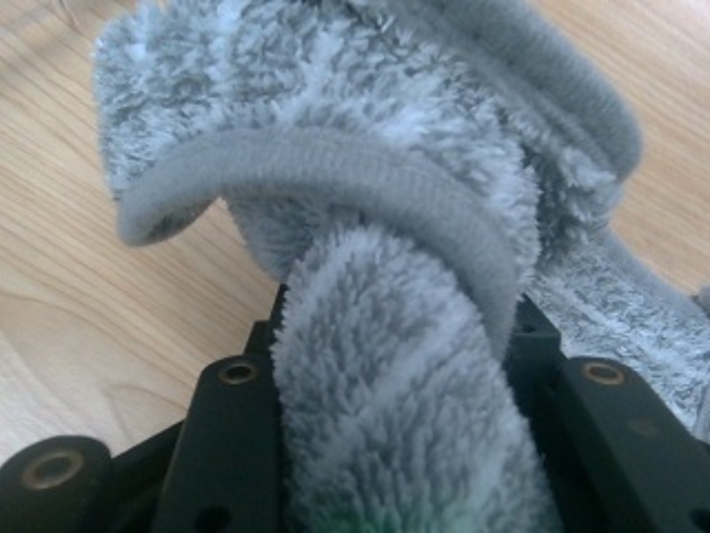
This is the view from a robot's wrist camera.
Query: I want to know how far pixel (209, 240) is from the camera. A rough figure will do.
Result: 160 millimeters
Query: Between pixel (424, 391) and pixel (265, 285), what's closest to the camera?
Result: pixel (424, 391)
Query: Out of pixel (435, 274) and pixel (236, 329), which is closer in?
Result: pixel (435, 274)
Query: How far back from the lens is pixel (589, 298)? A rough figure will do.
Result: 142 millimeters
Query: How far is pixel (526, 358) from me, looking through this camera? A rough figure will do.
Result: 79 millimeters
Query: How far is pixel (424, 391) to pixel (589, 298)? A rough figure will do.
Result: 101 millimeters
